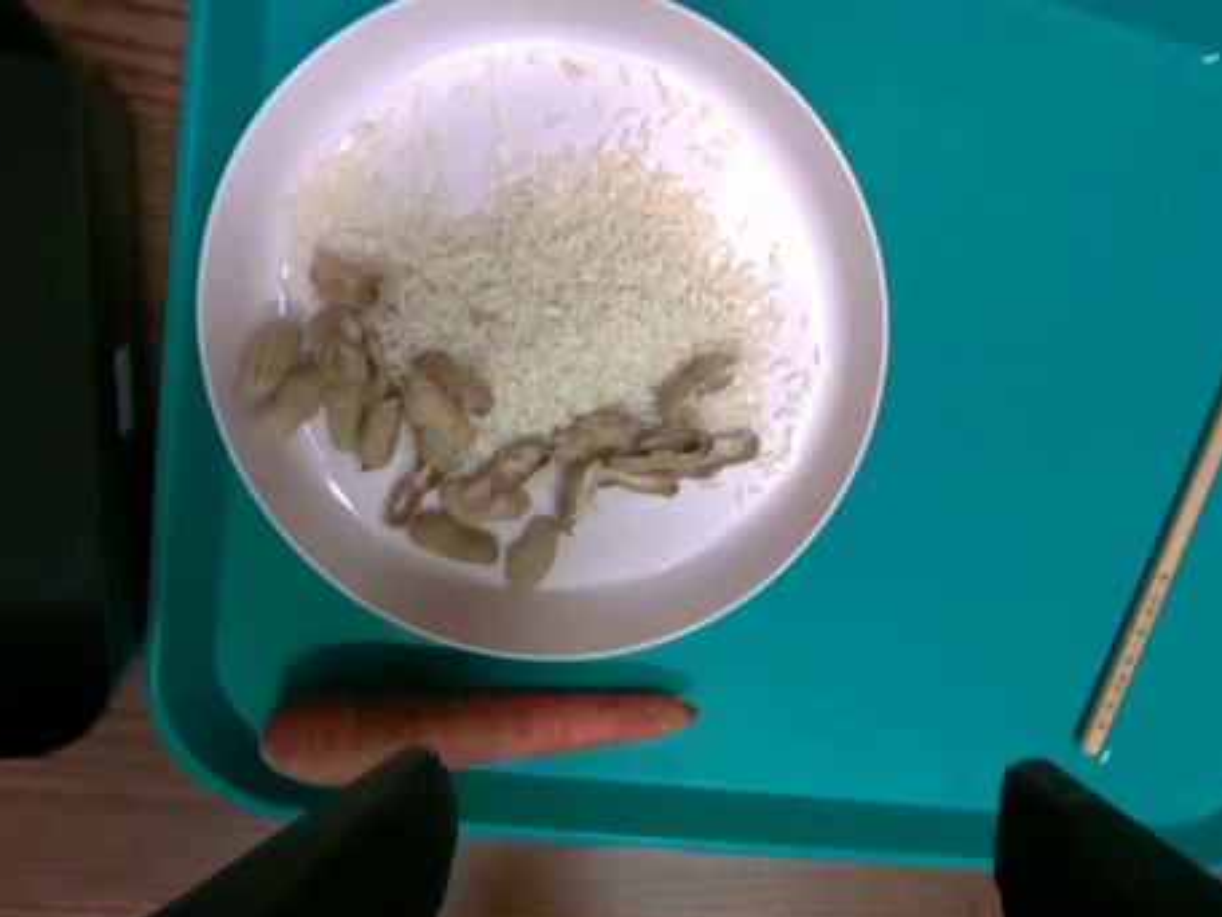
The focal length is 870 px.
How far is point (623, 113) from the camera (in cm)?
23.9
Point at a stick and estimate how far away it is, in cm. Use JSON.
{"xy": [1150, 593], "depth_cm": 31.2}
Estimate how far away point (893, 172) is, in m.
0.264
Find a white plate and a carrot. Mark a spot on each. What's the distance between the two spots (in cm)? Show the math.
White plate: pixel (526, 76), depth ≈ 23.3 cm
Carrot: pixel (330, 736), depth ≈ 25.3 cm
Difference in the image plane ≈ 19.3 cm
Depth difference = 25.3 - 23.3 = 2.0 cm
Total distance = sqrt(difference in the image plane^2 + depth difference^2) = sqrt(19.3^2 + 2.0^2) = 19.4 cm
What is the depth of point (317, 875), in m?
0.066
